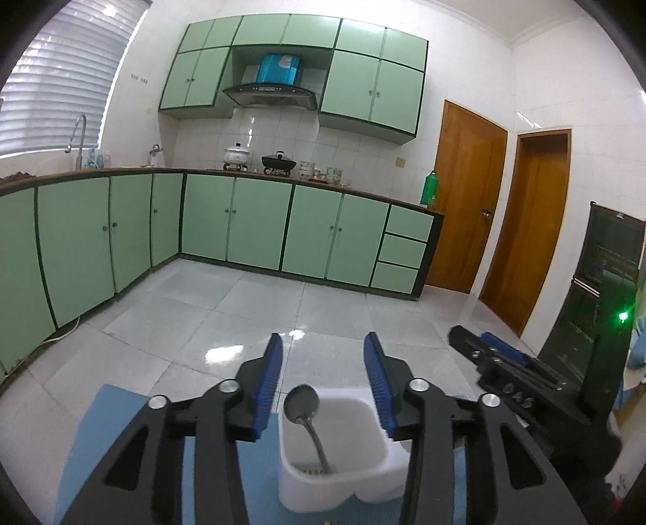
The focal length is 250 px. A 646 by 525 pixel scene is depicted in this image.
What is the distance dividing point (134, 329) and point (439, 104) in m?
2.975

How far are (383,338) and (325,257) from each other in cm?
77.8

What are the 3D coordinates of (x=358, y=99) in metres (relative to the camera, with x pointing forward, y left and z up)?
(1.511, -0.275, 1.322)

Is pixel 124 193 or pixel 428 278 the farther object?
pixel 428 278

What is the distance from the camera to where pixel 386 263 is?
1.876 meters

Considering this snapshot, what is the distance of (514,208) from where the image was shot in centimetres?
196.4

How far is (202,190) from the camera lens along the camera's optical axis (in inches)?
67.06

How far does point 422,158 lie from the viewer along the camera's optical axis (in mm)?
2029

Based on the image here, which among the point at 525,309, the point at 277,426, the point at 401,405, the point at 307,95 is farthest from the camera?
the point at 525,309

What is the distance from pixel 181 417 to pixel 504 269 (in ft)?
9.568

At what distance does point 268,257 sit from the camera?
1896 millimetres

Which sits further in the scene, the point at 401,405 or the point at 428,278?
the point at 428,278

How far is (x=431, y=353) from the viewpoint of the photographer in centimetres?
130.3

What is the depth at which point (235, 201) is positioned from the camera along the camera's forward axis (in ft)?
5.710

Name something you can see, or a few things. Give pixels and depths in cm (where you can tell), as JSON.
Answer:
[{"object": "white utensil holder", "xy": [335, 452]}, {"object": "metal spoon", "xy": [303, 406], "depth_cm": 15.2}, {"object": "blue mat", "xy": [101, 436]}, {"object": "dark cabinet", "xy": [609, 241]}]

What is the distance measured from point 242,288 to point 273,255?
0.388 m

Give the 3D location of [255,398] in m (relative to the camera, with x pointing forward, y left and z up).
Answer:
(0.078, 0.024, -0.044)

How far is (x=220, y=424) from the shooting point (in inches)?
2.39
